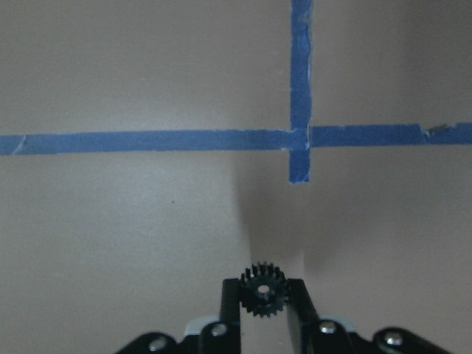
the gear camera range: 14.9 cm.
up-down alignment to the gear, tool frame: Up 1.2 cm.
